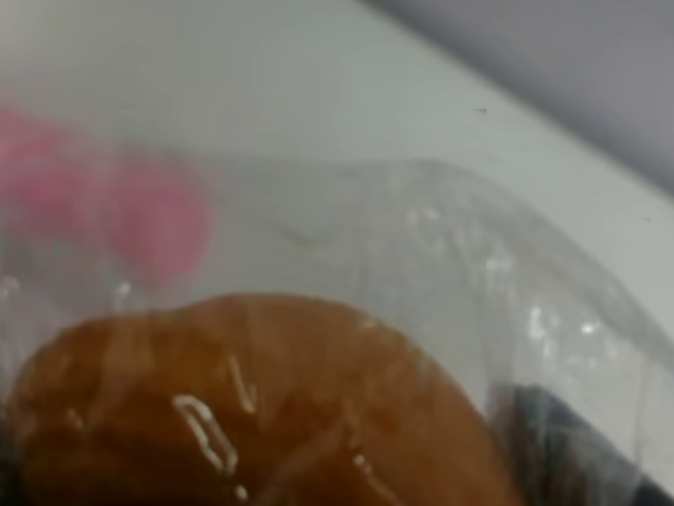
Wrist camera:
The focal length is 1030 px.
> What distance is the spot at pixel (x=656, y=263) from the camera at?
234 millimetres
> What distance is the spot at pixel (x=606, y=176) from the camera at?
242 millimetres
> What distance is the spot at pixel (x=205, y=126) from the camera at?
236 millimetres
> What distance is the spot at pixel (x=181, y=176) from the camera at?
231 millimetres
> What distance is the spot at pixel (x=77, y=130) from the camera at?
231 millimetres
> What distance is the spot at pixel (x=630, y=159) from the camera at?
249 millimetres
